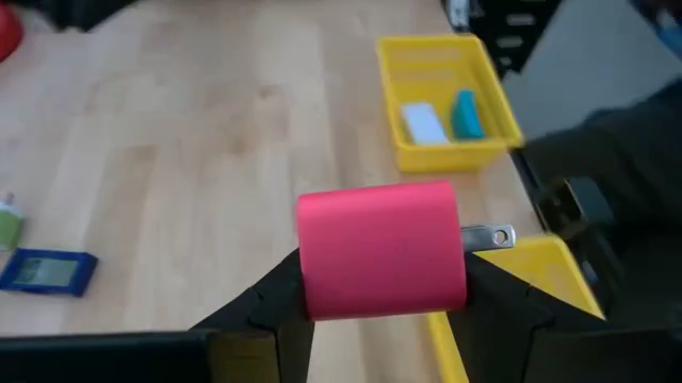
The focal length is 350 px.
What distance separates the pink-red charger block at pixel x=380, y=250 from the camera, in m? Roughly 0.083 m
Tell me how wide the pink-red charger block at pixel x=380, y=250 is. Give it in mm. Roughly 39 mm
